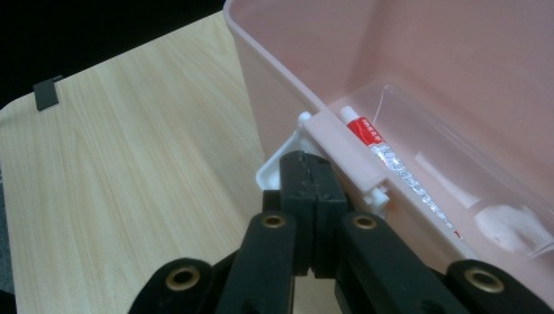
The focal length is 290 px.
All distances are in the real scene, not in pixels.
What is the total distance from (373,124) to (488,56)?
91 millimetres

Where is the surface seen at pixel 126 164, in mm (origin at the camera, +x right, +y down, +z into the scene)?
(-131, 6, 248)

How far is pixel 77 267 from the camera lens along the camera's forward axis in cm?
20.3

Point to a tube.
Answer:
[395,168]

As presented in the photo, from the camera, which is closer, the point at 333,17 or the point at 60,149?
the point at 333,17

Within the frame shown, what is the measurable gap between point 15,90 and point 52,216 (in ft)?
0.703

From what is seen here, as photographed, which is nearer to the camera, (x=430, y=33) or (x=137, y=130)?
(x=430, y=33)

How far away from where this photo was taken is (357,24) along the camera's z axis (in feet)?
0.689

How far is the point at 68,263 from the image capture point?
8.08 inches

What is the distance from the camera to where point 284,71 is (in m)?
0.091

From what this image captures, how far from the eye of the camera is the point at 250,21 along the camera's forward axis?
15.7 centimetres

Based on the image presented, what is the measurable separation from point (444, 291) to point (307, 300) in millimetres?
148

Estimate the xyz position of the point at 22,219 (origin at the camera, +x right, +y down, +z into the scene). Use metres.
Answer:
(-0.204, 0.050, 0.228)

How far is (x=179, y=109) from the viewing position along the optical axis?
0.907ft

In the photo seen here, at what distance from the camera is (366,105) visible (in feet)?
0.851

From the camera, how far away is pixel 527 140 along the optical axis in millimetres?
196

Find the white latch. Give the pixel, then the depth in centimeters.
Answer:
(271,177), 9.5 centimeters

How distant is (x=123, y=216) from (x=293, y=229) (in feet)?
0.664
